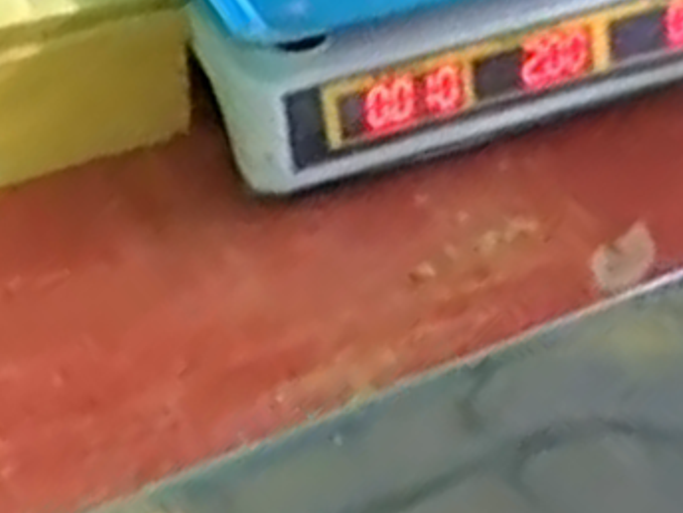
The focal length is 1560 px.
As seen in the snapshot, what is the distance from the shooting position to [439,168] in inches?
31.40

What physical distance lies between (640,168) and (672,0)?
0.296 feet

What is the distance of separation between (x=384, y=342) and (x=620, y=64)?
20.2 cm

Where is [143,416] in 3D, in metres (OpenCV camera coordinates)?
(-0.089, 0.072, 0.699)

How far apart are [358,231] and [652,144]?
17.8 cm

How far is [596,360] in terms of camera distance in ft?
1.869

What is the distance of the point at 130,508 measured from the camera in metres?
0.537

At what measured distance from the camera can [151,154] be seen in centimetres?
82.1

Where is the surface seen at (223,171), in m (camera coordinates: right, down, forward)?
(-0.061, -0.043, 0.802)

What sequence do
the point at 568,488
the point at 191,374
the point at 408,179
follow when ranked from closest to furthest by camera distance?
the point at 568,488 → the point at 191,374 → the point at 408,179

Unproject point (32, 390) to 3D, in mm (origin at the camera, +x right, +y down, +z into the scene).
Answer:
(-140, 61, 701)

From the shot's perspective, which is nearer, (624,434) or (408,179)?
(624,434)

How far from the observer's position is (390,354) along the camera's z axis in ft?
2.412

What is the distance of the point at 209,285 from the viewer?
75.1cm

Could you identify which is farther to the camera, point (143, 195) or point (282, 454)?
point (143, 195)

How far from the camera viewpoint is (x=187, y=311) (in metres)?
0.737

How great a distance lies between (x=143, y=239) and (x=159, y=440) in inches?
4.76

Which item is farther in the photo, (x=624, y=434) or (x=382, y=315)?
(x=382, y=315)

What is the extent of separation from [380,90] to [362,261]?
84mm

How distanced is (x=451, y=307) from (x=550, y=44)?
146 millimetres

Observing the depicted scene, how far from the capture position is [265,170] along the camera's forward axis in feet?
2.507

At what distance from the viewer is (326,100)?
29.93 inches

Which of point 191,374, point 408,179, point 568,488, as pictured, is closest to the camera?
point 568,488
